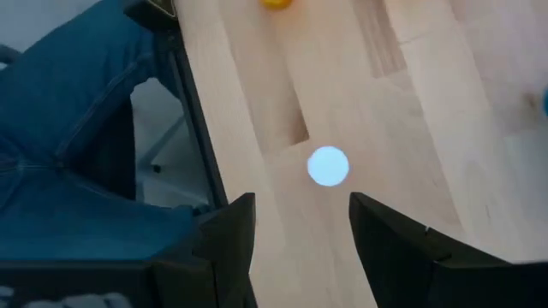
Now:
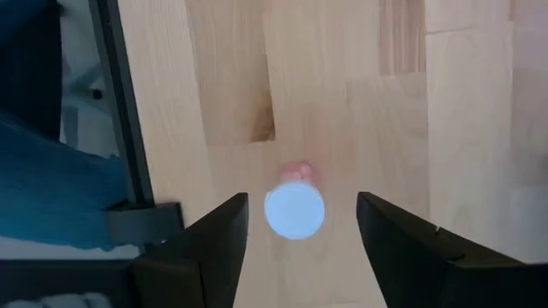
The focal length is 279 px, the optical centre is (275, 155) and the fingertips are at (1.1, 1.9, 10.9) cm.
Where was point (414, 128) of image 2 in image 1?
[411, 109]
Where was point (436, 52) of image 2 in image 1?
[411, 54]
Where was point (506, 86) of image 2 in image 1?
[471, 65]
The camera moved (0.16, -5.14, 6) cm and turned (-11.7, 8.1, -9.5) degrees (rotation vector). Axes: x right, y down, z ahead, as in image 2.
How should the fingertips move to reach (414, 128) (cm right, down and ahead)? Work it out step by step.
In image 1: (411, 109)
Lens distortion: small
Without the rotation = (411, 109) rotated by (11.7, -8.1, 9.5) degrees = (380, 73)
Disparity in y = 73 - 128 = -55 px
Pixels from centre = 73 - 155 = -82 px
Depth = (focal length * move down - pixels from centre * move ahead) / disparity = (279 * (-5.14) - (-82) * 6) / (-55) = (-1434.06 - (-492)) / (-55) = -942.06 / (-55) = 17.1 cm
Right of the camera = (x - centre x) * depth / focal length = (414 - 275) * 17.1 / 279 = 8.5 cm
Down from the camera = (y - centre y) * depth / focal length = (128 - 155) * 17.1 / 279 = -1.7 cm
From the fingertips = (right, down, depth) - fingertips = (8.5, -1.7, 17.1) - (1.1, 1.9, 10.9) = (7.4, -3.6, 6.2) cm
Between the fingers? no
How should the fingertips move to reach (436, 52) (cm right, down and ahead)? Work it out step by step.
In image 1: (411, 54)
Lens distortion: small
Without the rotation = (411, 54) rotated by (11.7, -8.1, 9.5) degrees = (394, 15)
Disparity in x = 394 - 436 = -42 px
Pixels from centre = 394 - 275 = 119 px
Depth = (focal length * move right - pixels from centre * move ahead) / disparity = (279 * 0.16 - 119 * 6) / (-42) = (44.64 - 714) / (-42) = -669.36 / (-42) = 15.9 cm
Right of the camera = (x - centre x) * depth / focal length = (436 - 275) * 15.9 / 279 = 9.2 cm
Down from the camera = (y - centre y) * depth / focal length = (52 - 155) * 15.9 / 279 = -5.9 cm
From the fingertips = (right, down, depth) - fingertips = (9.2, -5.9, 15.9) - (1.1, 1.9, 10.9) = (8.1, -7.8, 5.0) cm
Between the fingers? no
